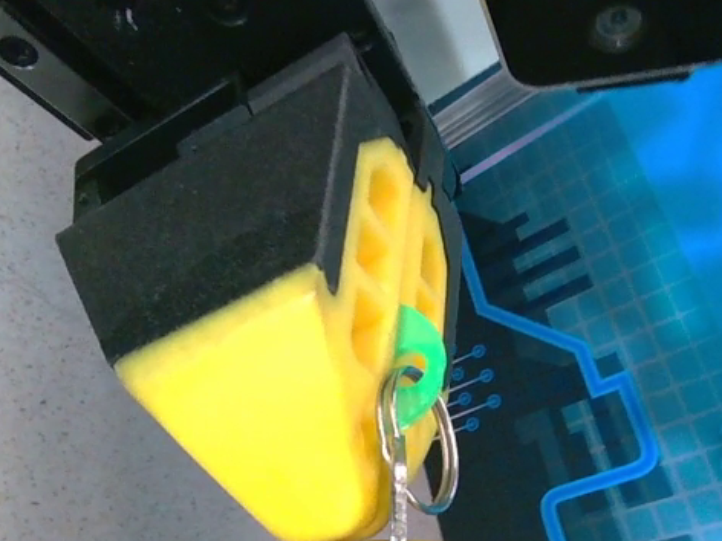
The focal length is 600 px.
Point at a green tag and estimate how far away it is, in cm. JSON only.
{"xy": [421, 347], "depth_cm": 10.3}
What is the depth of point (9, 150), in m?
0.487
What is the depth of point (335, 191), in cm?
8.2
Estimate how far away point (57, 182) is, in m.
0.513
